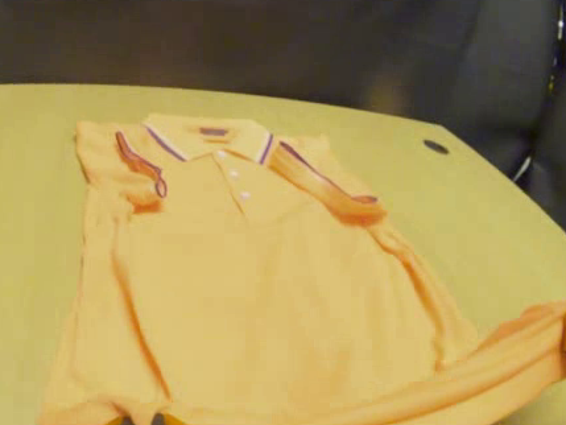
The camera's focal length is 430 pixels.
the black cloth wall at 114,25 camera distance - 0.642 metres
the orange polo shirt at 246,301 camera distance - 0.326 metres
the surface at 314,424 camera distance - 0.220 metres
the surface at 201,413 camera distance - 0.222 metres
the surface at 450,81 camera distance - 0.922 metres
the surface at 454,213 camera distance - 0.573 metres
